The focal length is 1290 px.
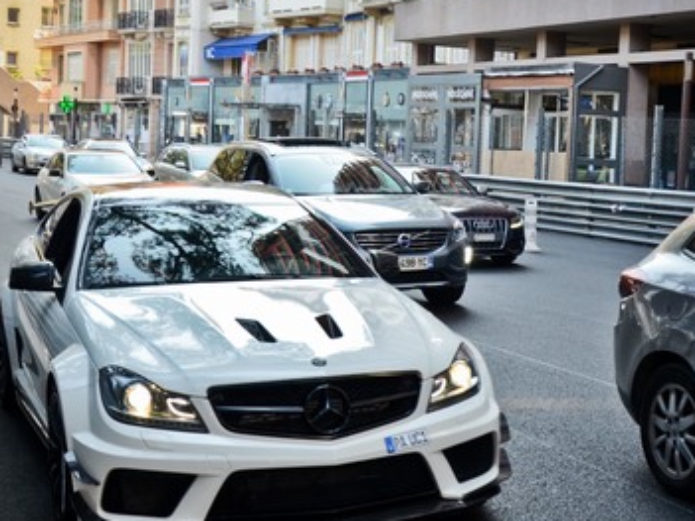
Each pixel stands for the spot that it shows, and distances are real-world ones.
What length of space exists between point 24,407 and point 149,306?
166 cm

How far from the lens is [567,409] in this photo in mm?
8898

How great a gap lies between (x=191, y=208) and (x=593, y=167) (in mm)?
25766

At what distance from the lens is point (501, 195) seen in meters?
29.1

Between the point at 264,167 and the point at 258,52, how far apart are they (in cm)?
4957

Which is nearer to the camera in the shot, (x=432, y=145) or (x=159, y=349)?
(x=159, y=349)

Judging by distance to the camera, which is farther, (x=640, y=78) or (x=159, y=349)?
(x=640, y=78)

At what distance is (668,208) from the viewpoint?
23.9 m

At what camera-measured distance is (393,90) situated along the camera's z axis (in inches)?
1548

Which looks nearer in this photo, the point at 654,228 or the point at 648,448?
the point at 648,448

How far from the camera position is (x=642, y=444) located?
724cm

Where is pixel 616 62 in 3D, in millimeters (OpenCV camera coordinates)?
(7357, -5403, 35612)

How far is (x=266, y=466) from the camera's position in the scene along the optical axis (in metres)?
5.24

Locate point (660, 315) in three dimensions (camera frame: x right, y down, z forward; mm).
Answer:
(1642, 291, 6792)

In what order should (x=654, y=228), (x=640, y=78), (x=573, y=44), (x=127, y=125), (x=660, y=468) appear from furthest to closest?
(x=127, y=125)
(x=573, y=44)
(x=640, y=78)
(x=654, y=228)
(x=660, y=468)

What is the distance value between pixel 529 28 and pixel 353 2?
65.4 feet

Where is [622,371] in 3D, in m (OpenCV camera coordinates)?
(1.52, 0.61, 7.13)

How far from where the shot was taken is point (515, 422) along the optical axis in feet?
27.5

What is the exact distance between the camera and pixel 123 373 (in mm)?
5493

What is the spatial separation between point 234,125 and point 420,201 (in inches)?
1520

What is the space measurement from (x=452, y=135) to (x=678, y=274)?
28.8 meters

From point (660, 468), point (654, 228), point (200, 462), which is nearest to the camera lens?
point (200, 462)

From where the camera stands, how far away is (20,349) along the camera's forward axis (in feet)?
24.8
